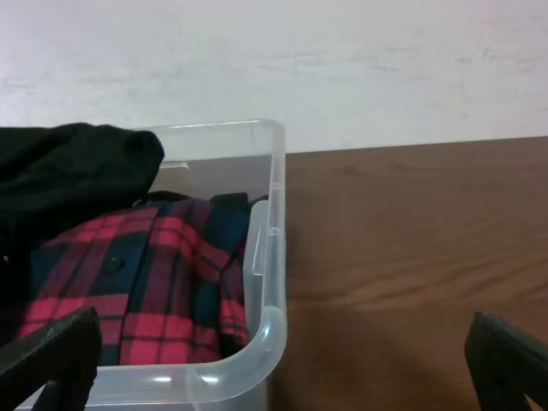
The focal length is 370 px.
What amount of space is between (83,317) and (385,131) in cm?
56.7

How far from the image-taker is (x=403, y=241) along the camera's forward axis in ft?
1.28

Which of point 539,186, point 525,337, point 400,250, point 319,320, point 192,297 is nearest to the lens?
point 525,337

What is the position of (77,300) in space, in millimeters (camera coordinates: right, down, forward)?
(-108, 53, 206)

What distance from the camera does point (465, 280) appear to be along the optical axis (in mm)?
335

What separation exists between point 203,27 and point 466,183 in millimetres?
415

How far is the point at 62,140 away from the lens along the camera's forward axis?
33.1 centimetres

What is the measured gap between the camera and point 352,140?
59.9 cm

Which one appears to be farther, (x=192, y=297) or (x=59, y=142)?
(x=59, y=142)

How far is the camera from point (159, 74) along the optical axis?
54.9 centimetres

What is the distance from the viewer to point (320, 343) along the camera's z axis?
29.2 centimetres

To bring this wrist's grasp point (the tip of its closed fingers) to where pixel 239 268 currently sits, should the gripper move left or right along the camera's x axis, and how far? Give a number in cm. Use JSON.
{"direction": "left", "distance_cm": 2.7}

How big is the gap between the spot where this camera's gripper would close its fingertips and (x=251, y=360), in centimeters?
4.4

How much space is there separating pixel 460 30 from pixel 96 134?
1.618 feet

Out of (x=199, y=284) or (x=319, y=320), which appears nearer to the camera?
(x=199, y=284)

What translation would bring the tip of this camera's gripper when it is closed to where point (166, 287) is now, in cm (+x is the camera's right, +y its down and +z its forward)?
(-6.4, 1.3, 12.0)

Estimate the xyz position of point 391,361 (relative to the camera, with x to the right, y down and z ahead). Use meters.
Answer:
(0.087, 0.116, 0.272)

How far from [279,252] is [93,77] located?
508mm

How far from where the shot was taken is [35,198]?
9.92 inches

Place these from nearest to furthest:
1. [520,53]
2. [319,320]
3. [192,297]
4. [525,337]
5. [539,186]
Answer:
[525,337] → [192,297] → [319,320] → [539,186] → [520,53]

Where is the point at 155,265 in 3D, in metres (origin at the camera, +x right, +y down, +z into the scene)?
(-0.071, 0.036, 0.223)

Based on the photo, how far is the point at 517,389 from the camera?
0.08 metres

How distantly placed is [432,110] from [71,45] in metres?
0.54

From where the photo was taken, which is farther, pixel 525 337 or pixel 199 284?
pixel 199 284

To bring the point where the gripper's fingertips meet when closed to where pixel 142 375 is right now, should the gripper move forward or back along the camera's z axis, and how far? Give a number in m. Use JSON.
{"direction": "forward", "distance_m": 0.033}

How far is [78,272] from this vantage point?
0.22 metres

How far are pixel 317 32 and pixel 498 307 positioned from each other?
0.41m
